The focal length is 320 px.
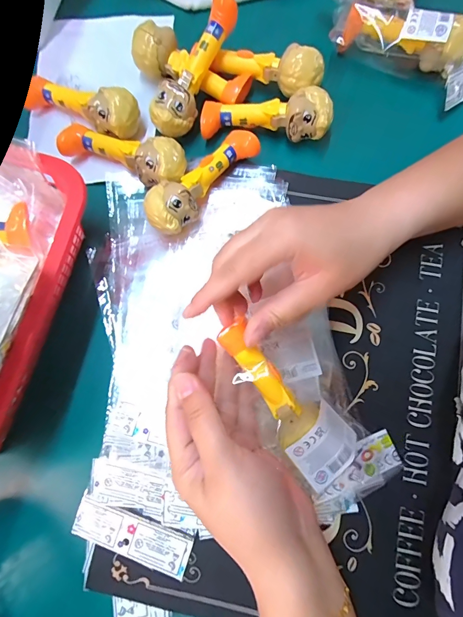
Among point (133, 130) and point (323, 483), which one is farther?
point (133, 130)

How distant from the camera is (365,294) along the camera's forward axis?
293 mm

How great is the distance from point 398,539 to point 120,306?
30.3 centimetres

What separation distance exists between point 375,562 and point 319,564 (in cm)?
10.5

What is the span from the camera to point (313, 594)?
17.5 cm

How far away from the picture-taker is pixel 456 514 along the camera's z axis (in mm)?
199

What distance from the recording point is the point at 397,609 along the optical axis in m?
0.247

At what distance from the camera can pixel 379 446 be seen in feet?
0.883

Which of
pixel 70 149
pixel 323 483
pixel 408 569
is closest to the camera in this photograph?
pixel 323 483

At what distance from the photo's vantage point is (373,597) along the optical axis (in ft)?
0.819

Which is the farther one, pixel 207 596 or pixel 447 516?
pixel 207 596

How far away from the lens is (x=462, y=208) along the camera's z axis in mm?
243

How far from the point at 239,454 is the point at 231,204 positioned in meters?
0.222

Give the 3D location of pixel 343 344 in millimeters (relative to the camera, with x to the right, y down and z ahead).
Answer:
(100, 32, 288)

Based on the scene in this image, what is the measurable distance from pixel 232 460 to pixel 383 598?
19.2cm

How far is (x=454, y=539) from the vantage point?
0.192m

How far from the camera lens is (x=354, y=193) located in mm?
311

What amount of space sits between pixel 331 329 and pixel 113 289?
20.4cm

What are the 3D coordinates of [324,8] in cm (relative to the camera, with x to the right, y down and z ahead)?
(10.2, -32.8, 35.3)

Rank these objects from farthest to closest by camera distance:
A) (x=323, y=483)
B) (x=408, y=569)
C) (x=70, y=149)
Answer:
(x=70, y=149) > (x=408, y=569) > (x=323, y=483)

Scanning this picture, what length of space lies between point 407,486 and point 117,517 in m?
0.241

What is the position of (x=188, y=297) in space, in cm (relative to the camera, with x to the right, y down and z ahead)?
(-3.9, -1.0, 29.2)
